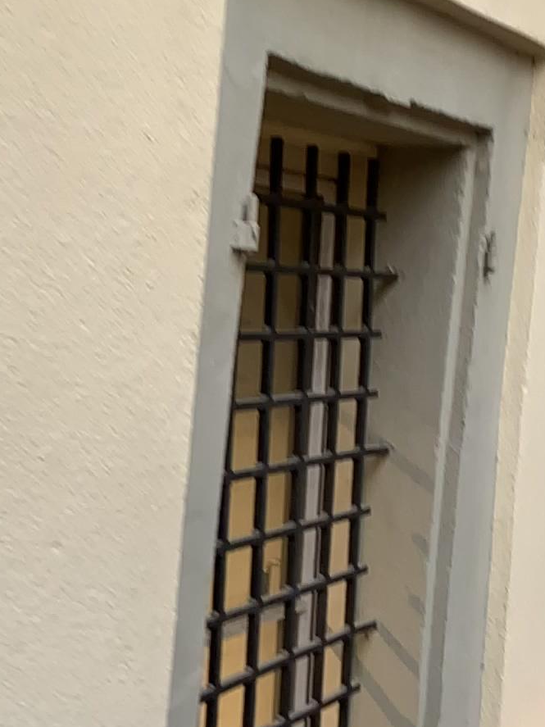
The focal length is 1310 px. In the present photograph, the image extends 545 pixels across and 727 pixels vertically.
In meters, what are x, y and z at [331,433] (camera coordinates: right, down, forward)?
(0.10, 0.12, 2.33)

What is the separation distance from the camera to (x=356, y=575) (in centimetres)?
244

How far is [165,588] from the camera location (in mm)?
1498

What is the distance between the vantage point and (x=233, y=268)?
1.71m

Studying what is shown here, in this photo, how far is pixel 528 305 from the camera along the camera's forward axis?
2.56 metres

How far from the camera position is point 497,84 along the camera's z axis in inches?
92.7

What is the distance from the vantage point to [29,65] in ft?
3.85

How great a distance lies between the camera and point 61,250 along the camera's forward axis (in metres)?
1.25

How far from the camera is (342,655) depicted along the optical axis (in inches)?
96.6

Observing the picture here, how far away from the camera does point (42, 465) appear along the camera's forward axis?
1266 millimetres
